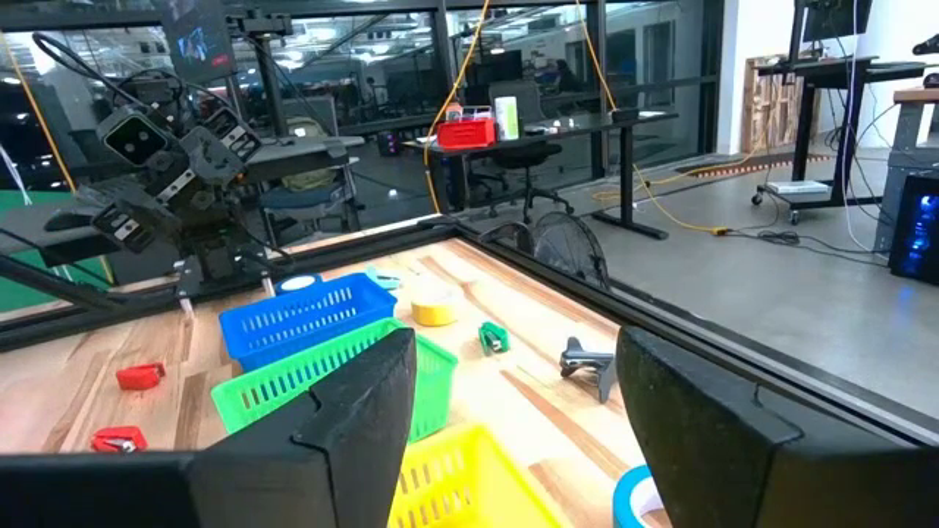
camera depth of the blue tape roll seen at <637, 499>: 26.8 cm
jaw alignment to the blue tape roll seen at <637, 499>: Right 8.1 cm, down 16.2 cm
wrist-cam end effector alignment to the yellow bin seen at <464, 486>: Left 1.8 cm, down 16.6 cm
forward gap from fingertips along the tool axis to the yellow bin: 12.1 cm
